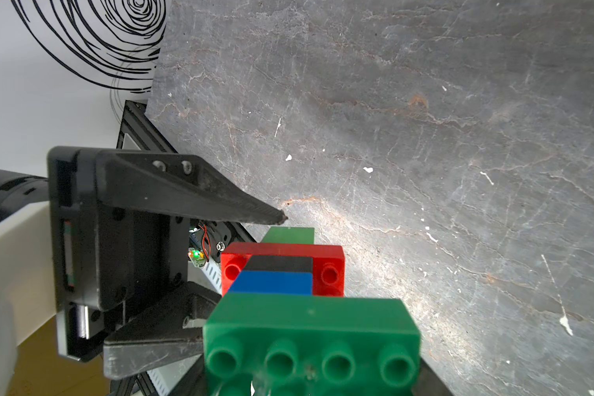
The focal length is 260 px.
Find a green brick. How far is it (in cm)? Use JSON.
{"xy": [325, 355], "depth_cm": 7.4}
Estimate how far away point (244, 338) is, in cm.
7.7
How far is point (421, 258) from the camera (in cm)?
28.8
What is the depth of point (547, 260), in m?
0.232
